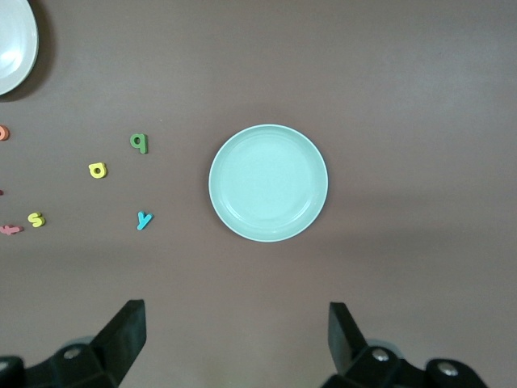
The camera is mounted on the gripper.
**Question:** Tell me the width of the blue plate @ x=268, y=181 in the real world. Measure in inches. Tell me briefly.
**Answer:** Just about 7.8 inches.

